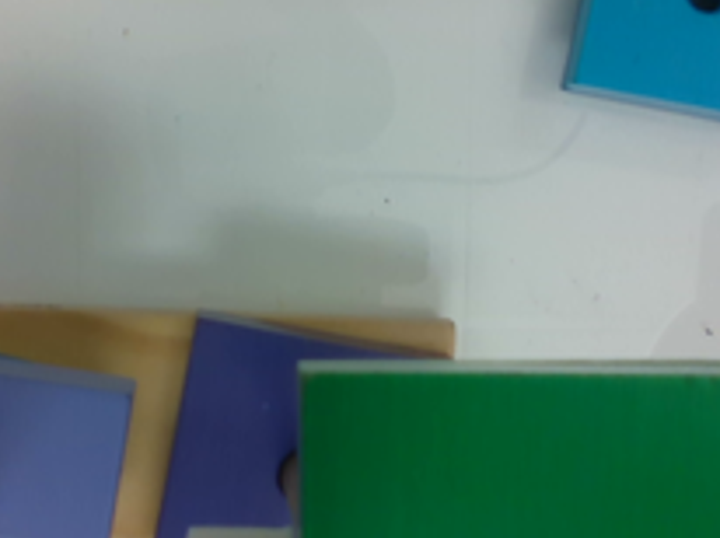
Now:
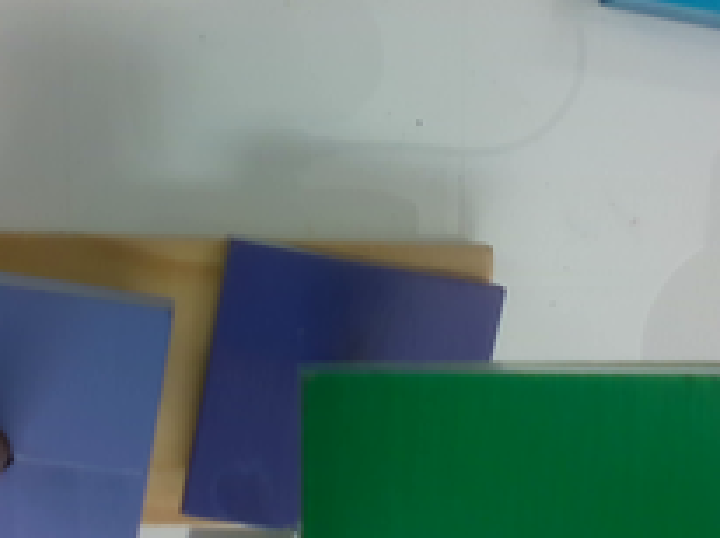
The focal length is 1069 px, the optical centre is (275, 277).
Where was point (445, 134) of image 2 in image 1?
[412, 212]
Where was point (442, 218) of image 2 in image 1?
[408, 293]
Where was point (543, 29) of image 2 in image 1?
[507, 113]
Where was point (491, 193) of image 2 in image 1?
[456, 270]
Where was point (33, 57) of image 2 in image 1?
[14, 137]
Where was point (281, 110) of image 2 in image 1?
[253, 188]
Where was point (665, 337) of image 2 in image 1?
hidden
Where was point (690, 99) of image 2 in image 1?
[650, 181]
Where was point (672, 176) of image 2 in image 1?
[633, 254]
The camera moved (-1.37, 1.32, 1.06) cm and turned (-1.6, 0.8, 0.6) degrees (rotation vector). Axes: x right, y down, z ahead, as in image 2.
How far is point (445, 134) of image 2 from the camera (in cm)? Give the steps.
Match in image 1: (412, 212)
Lens distortion: small
With the camera's turn undone = (412, 212) rotated by (1.6, -0.8, -0.6) degrees = (396, 181)
Disparity in x = 396 - 445 = -49 px
Pixels from centre = 396 - 275 = 121 px
Depth = (focal length * move right - pixels from centre * move ahead) / disparity = (1069 * (-1.37) - 121 * 1.06) / (-49) = (-1464.53 - 128.26) / (-49) = -1592.79 / (-49) = 32.5 cm
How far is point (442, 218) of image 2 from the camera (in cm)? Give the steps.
Match in image 1: (408, 293)
Lens distortion: small
With the camera's turn undone = (408, 293) rotated by (1.6, -0.8, -0.6) degrees = (393, 262)
Disparity in x = 393 - 442 = -49 px
Pixels from centre = 393 - 275 = 118 px
Depth = (focal length * move right - pixels from centre * move ahead) / disparity = (1069 * (-1.37) - 118 * 1.06) / (-49) = (-1464.53 - 125.08) / (-49) = -1589.61 / (-49) = 32.4 cm
